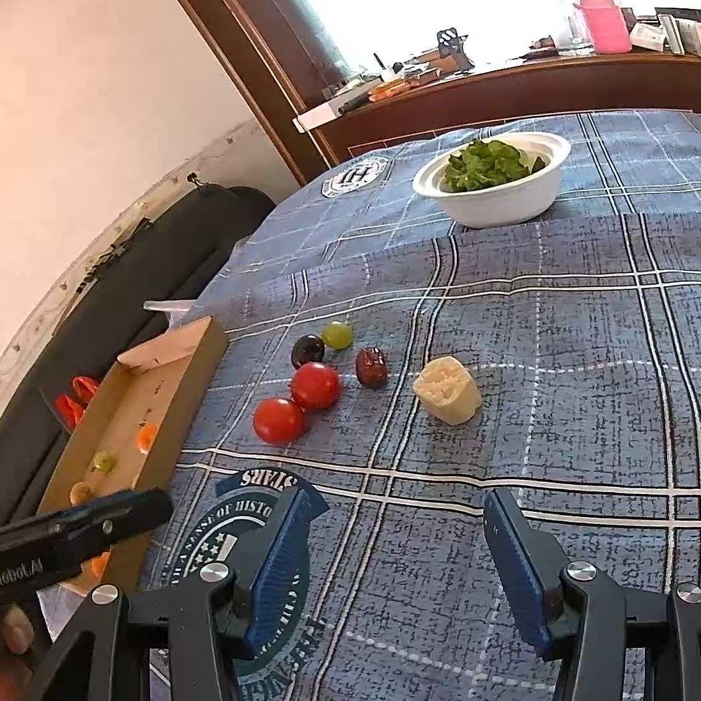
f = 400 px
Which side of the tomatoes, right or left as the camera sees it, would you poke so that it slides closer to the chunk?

Left.

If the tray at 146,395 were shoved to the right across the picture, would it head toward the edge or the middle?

The middle.

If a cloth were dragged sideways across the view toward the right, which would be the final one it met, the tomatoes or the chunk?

The chunk.

